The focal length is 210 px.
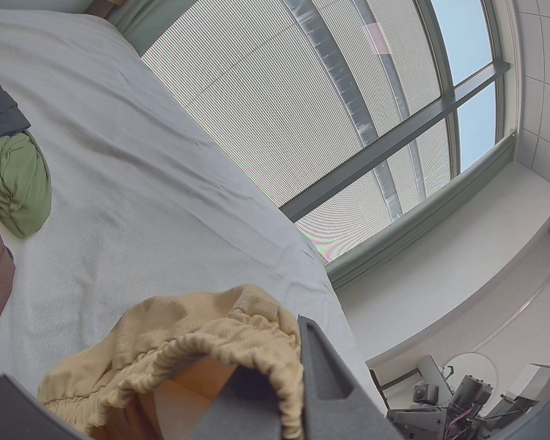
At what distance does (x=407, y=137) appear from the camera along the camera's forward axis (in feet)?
4.180

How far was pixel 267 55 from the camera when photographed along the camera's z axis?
93.8 centimetres

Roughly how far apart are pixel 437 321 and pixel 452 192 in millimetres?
1210

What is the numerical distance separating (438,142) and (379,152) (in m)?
0.690

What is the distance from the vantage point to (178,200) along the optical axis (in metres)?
0.488

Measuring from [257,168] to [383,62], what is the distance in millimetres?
1117

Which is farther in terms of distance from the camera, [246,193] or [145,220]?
[246,193]

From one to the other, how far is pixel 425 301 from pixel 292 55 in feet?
7.197

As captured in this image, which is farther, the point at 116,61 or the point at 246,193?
the point at 246,193

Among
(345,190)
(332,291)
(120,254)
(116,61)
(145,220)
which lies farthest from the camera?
(345,190)

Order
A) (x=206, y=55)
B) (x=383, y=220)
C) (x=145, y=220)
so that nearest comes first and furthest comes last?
(x=145, y=220) → (x=206, y=55) → (x=383, y=220)

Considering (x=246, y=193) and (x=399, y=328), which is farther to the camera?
(x=399, y=328)

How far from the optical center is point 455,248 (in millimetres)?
1617

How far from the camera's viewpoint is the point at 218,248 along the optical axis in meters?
0.524

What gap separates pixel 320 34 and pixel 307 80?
11.23 inches

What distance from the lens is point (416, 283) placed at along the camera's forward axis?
1701 millimetres

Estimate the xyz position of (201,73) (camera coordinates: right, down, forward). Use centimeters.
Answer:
(-39.9, -76.4, 92.4)

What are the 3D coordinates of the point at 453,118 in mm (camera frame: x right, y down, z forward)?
(1492, -847, 1280)

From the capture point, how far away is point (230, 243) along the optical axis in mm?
592

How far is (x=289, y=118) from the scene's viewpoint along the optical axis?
3.923ft

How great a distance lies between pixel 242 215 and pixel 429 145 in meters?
1.653

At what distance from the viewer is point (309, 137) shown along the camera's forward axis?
130.4cm

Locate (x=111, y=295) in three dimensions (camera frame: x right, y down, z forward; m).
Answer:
(-0.219, 0.102, 0.232)
